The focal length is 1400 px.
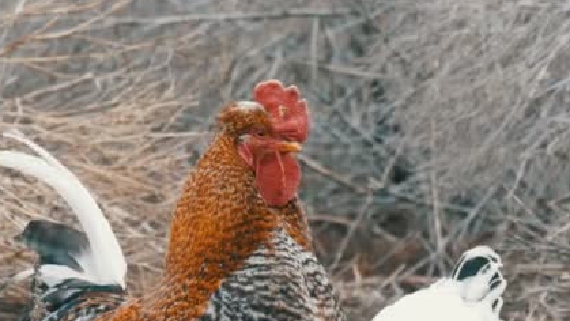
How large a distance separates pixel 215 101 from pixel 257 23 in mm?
556

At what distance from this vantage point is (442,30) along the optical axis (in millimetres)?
6819

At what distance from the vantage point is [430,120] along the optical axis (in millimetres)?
6902

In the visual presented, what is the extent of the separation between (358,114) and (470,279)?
12.4 feet

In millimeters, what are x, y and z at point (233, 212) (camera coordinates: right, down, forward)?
(-148, 150, 4024)

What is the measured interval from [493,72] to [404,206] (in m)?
2.37

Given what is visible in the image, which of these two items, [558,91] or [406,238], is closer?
[558,91]

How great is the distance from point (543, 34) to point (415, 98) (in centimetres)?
83

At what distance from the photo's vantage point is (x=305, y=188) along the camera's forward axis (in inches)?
361

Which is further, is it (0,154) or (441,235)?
(441,235)

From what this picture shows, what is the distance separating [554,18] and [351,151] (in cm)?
253

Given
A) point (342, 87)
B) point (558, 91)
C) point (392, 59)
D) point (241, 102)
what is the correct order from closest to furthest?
point (241, 102) → point (558, 91) → point (392, 59) → point (342, 87)

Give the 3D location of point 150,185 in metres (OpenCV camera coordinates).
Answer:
(-0.65, 0.12, 6.79)

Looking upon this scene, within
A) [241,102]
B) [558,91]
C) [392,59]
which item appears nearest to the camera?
[241,102]

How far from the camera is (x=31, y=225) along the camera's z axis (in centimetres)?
499

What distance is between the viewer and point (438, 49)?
671cm

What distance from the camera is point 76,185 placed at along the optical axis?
15.3 feet

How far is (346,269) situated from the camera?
26.2 ft

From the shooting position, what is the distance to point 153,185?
22.4 feet

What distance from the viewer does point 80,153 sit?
21.8 ft

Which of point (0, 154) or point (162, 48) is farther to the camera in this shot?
point (162, 48)

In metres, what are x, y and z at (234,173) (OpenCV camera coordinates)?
(-0.15, 0.04, 4.04)

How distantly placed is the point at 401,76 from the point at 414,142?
0.39 m
